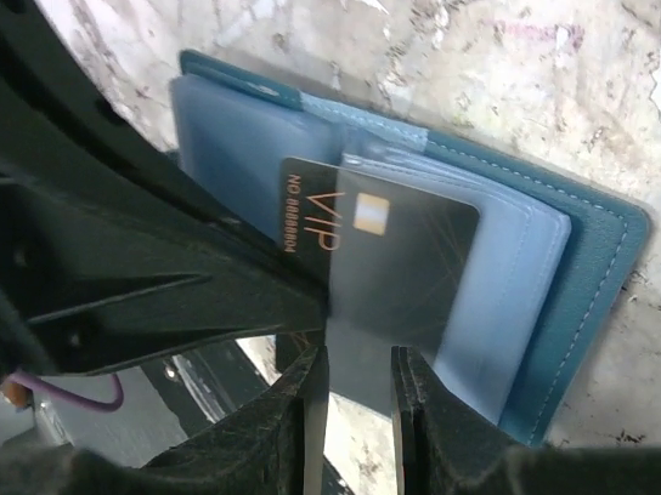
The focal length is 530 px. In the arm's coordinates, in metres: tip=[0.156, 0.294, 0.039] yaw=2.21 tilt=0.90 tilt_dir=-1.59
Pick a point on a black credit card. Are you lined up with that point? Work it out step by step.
Black credit card: pixel (376, 234)
Where the gripper would land if it went straight down: (394, 338)
Gap right in the picture ≈ -0.002 m
Gap up in the picture ≈ 0.033 m
Picture right, in the arm's axes = (cos(yaw), sin(yaw)) = (cos(2.21), sin(2.21)) = (-0.597, 0.803)
Picture up, in the arm's axes = (-sin(yaw), cos(yaw)) = (-0.803, -0.597)
Move = gap right * picture right + gap up * picture up = -0.002 * (-0.597, 0.803) + 0.033 * (-0.803, -0.597) = (-0.025, -0.021) m
Goal = tip + move = (0.156, 0.294) + (-0.025, -0.021) = (0.131, 0.273) m
Length of the move = sqrt((-0.025)^2 + (-0.021)^2) = 0.033 m
Lined up (within 0.02 m)? 0.033 >= 0.02, so no
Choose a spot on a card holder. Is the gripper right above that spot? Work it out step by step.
Card holder: pixel (318, 123)
Where the gripper would land if it went straight down: (394, 338)
Gap right in the picture ≈ -0.025 m
Gap up in the picture ≈ 0.061 m
Picture right, in the arm's axes = (cos(yaw), sin(yaw)) = (cos(2.21), sin(2.21)) = (-0.597, 0.803)
Picture up, in the arm's axes = (-sin(yaw), cos(yaw)) = (-0.803, -0.597)
Move = gap right * picture right + gap up * picture up = -0.025 * (-0.597, 0.803) + 0.061 * (-0.803, -0.597) = (-0.034, -0.056) m
Goal = tip + move = (0.156, 0.294) + (-0.034, -0.056) = (0.122, 0.238) m
Length of the move = sqrt((-0.034)^2 + (-0.056)^2) = 0.066 m
Lined up (within 0.02 m)? 0.066 >= 0.02, so no
